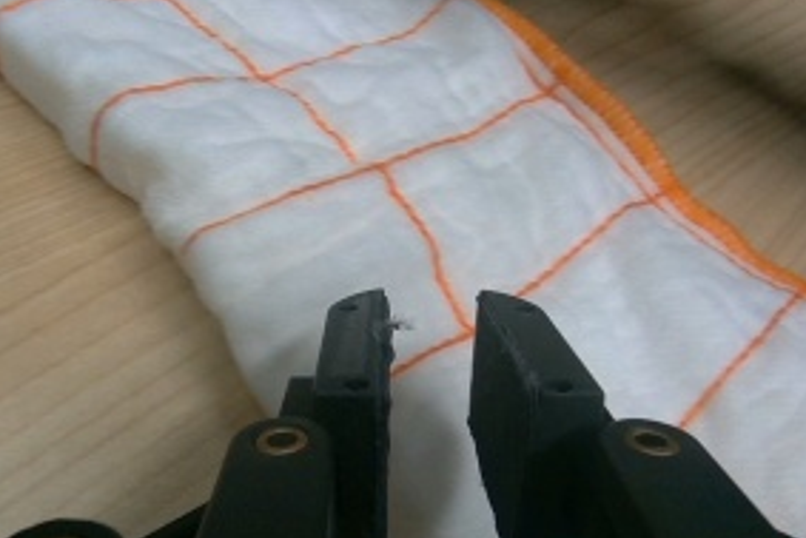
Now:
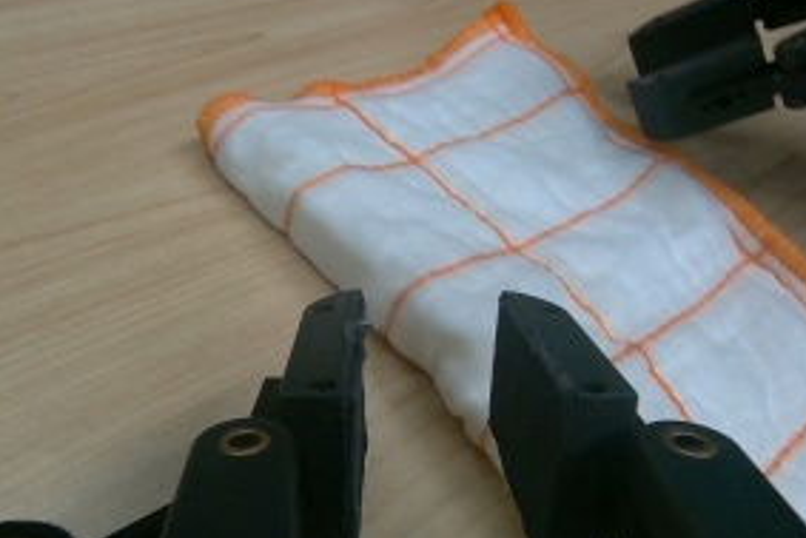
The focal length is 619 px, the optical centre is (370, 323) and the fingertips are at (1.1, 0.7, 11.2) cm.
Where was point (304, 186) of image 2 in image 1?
[1, 9]
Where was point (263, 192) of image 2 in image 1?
out of view
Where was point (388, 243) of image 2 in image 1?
[85, 61]
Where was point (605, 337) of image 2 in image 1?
[347, 159]
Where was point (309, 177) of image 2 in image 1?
[8, 0]
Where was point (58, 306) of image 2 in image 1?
out of view
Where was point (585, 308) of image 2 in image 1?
[329, 132]
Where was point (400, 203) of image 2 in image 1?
[117, 26]
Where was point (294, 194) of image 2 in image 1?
out of view
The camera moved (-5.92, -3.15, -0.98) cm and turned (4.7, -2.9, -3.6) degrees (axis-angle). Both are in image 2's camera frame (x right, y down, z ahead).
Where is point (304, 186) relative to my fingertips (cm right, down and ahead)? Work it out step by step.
Match in image 1: (1, 9)
Lens distortion: small
Without the rotation = (1, 9) rotated by (-4.7, 2.9, 3.6) degrees = (72, 58)
Shift in x = 72 - 304 = -232 px
Pixels from centre = 72 - 370 = -298 px
Depth = (focal length × move right - pixels from centre × move ahead) / shift = (619 × (-5.92) - (-298) × (-0.98)) / (-232) = (-3664.48 - 292.04) / (-232) = -3956.52 / (-232) = 17.1 cm
Right of the camera = (x - centre x) × depth / focal length = (304 - 370) × 17.1 / 619 = -1.8 cm
Down from the camera = (y - centre y) × depth / focal length = (186 - 323) × 17.1 / 619 = -3.8 cm
Offset = (right, down, depth) - fingertips = (-1.8, -3.8, 17.1) - (1.1, 0.7, 11.2) = (-2.9, -4.5, 5.9) cm
Between the fingers? no
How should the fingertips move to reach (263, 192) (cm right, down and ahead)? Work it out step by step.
Match in image 1: out of view, so can't triangulate
Depth ≈ 17.6 cm
Right of the camera = (x - centre x) × depth / focal length = (263 - 370) × 17.6 / 619 = -3.0 cm
Down from the camera = (y - centre y) × depth / focal length = (192 - 323) × 17.6 / 619 = -3.7 cm
Offset = (right, down, depth) - fingertips = (-3.0, -3.7, 17.6) - (1.1, 0.7, 11.2) = (-4.1, -4.4, 6.4) cm
Between the fingers? no
